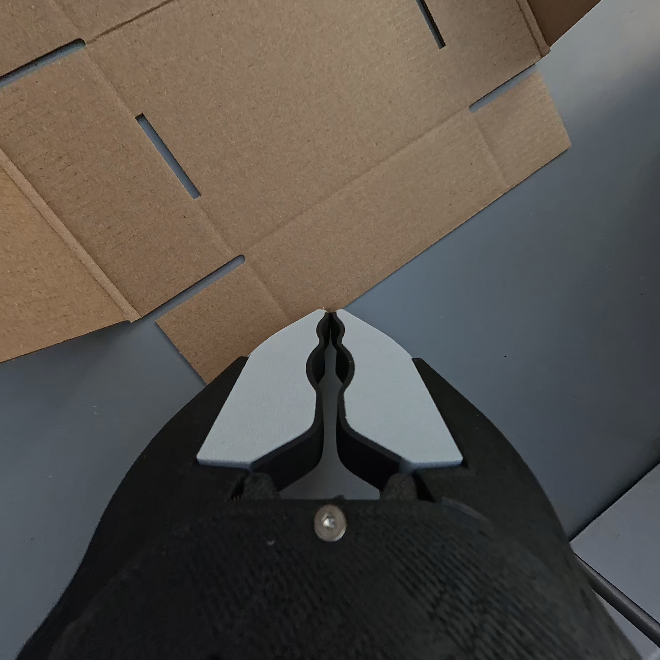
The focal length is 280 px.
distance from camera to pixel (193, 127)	5.0 inches
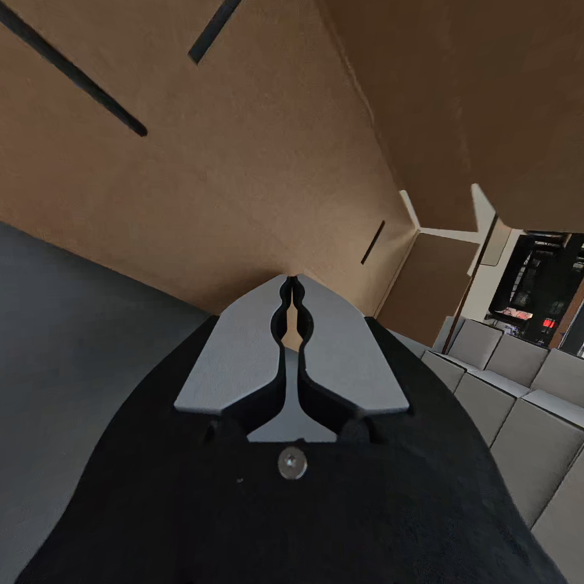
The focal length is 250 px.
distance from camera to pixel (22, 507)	4.3 inches
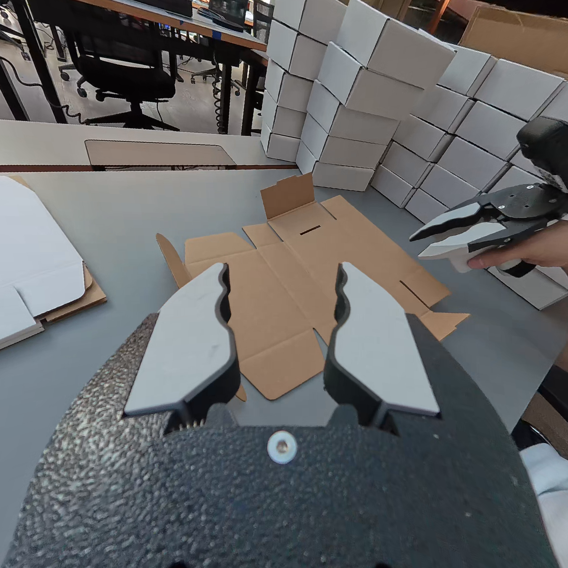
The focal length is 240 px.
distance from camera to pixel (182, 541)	1.5 inches
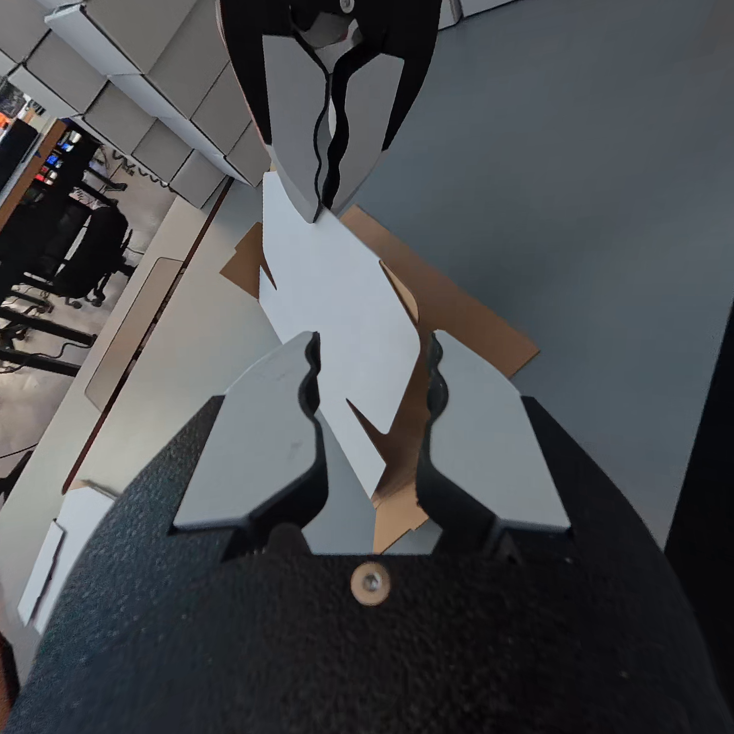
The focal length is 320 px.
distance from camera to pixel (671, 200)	7.6 inches
